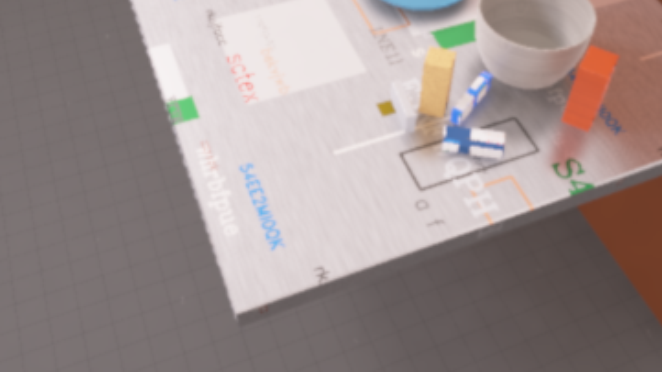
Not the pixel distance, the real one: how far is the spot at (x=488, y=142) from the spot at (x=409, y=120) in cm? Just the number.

8.4

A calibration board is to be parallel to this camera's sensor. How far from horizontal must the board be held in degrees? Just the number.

36

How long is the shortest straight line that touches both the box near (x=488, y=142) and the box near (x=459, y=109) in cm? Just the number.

1.1

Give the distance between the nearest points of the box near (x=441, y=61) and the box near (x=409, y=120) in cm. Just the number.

1.2

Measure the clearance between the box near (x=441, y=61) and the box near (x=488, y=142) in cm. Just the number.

1.9

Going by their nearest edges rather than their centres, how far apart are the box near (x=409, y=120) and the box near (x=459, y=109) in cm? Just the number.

4.1

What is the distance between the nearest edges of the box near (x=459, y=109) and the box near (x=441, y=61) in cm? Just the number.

0.8

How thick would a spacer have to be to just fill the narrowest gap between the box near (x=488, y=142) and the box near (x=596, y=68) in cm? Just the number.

7.1

